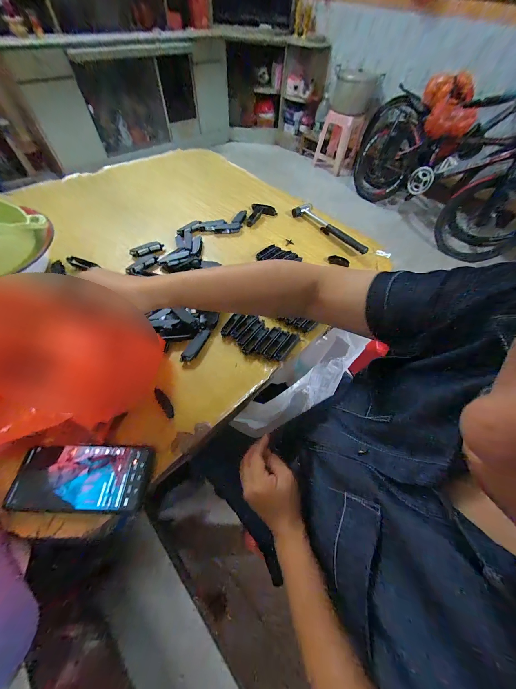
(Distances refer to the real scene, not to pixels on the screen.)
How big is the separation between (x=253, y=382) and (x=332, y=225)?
0.476 m

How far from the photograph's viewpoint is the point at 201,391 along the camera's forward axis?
1.289 feet

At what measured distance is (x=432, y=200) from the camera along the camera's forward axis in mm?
2118

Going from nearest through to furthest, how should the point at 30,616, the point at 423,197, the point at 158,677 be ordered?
the point at 30,616
the point at 158,677
the point at 423,197

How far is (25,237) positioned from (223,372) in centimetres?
42.2

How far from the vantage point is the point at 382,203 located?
7.683 ft

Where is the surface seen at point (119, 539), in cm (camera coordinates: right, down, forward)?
(-26.9, 38.0, 46.3)

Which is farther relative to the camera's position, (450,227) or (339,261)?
(450,227)

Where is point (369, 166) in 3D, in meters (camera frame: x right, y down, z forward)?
(1.013, -1.623, 2.162)

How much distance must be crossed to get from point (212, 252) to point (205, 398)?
366 millimetres

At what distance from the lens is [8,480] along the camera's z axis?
30.8 cm

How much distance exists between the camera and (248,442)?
367mm

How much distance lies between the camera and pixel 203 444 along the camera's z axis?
1.150ft

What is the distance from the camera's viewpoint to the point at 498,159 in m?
1.755

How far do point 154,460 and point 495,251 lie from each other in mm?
2805

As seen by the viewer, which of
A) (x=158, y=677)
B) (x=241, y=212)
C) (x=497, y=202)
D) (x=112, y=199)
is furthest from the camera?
(x=497, y=202)

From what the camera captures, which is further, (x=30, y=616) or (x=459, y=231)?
(x=459, y=231)

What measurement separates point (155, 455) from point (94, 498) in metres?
0.080

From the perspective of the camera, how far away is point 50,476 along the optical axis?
1.013 ft

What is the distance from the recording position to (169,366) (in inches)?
15.98

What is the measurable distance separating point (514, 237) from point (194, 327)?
280.1 cm

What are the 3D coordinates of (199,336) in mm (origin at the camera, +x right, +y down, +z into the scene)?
(-106, -14, 434)

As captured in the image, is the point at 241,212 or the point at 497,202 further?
the point at 497,202
